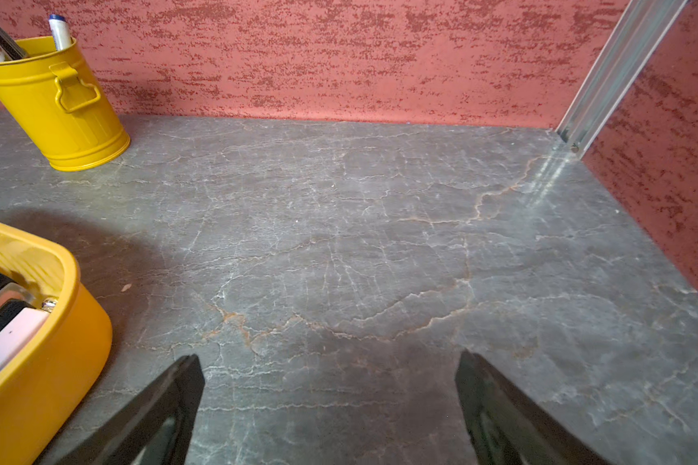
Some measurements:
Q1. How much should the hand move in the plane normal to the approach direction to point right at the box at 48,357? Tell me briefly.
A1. It's 0.139 metres to the left and 0.031 metres down.

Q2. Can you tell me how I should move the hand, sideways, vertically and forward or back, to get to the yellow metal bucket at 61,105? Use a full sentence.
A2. Getting the fingertips onto the yellow metal bucket at 61,105 requires moving 0.283 metres to the left, 0.058 metres up and 0.241 metres forward.

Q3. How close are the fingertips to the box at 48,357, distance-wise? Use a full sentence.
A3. From the end effector fingertips to the box at 48,357 it is 0.145 metres.

